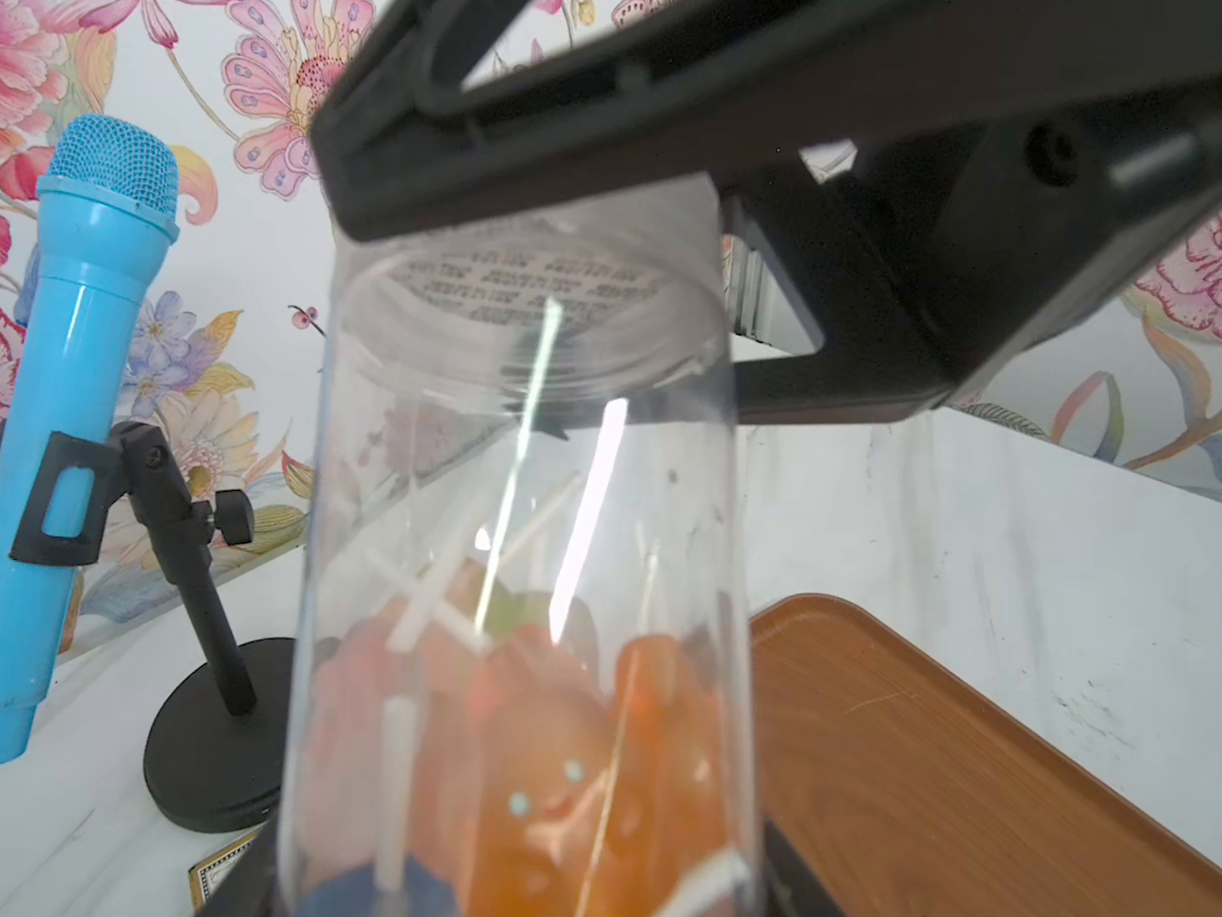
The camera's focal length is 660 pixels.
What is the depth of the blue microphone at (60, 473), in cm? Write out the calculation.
True size ≈ 23.2 cm
Edge pixels: (8, 760), (124, 122)
Size in the image = √((124 - 8)² + (760 - 122)²) = 648 px
Depth = focal length · true size / size in the image = 660 · 23.2 / 648 = 23.6 cm
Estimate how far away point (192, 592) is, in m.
0.325
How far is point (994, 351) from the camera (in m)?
0.096
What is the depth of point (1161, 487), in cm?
50.2
